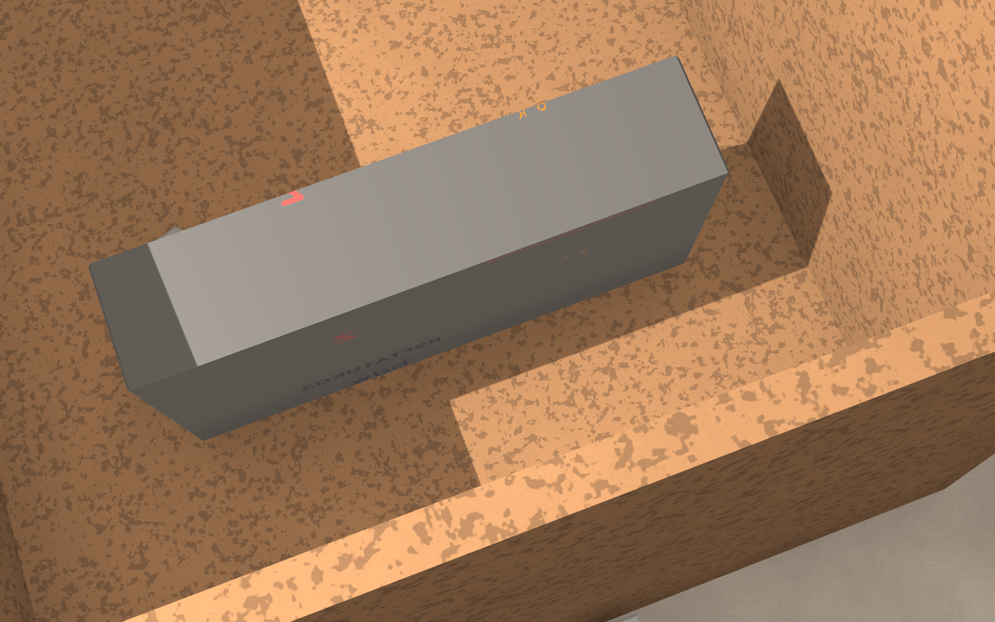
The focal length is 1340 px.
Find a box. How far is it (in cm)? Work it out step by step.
Pixel: (413, 253)
Opposite edges: (119, 362), (719, 148)
Span in pixels = sqrt((719 - 119)^2 + (362 - 148)^2) = 637 px
Actual span: about 17.5 cm
Distance from the camera = focal length * actual span / span in pixels = 1340 * 17.5 / 637 = 36.8 cm
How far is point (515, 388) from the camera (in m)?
0.450
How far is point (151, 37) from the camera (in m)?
0.499
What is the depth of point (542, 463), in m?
0.220
